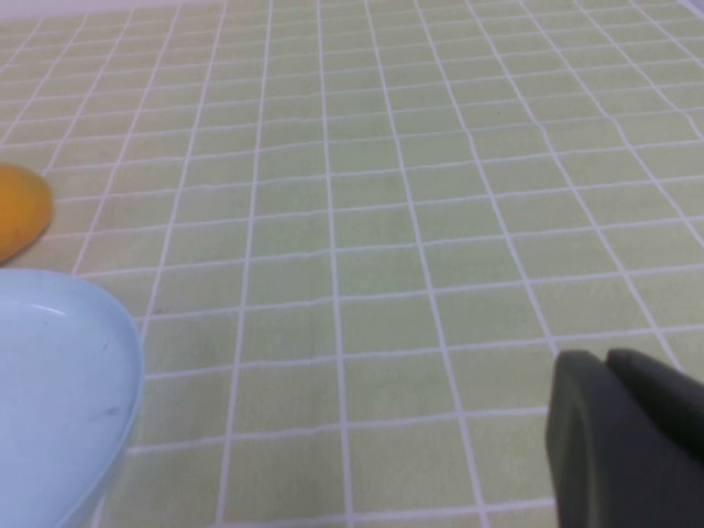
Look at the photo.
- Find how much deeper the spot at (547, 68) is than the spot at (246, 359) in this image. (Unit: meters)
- The gap is 0.225 meters.
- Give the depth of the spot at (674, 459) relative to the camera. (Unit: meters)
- 0.082 meters.
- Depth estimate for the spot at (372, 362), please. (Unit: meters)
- It's about 0.320 meters away.
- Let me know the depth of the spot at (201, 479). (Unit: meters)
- Depth: 0.277 meters.
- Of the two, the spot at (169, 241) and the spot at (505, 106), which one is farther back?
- It's the spot at (505, 106).
